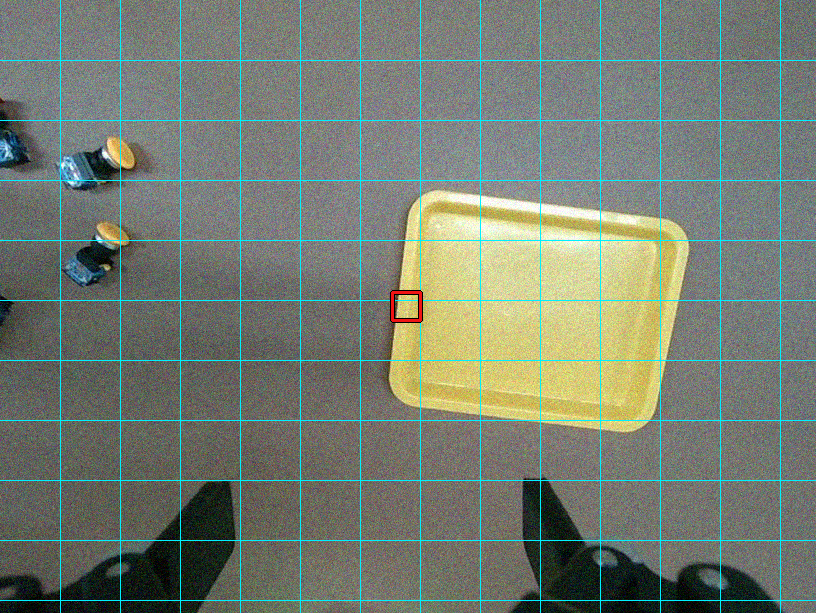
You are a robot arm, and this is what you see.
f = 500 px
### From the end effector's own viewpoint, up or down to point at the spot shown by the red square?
Up.

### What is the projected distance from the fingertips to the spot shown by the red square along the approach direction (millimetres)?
About 436 mm.

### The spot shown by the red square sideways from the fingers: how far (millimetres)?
Right: 9 mm.

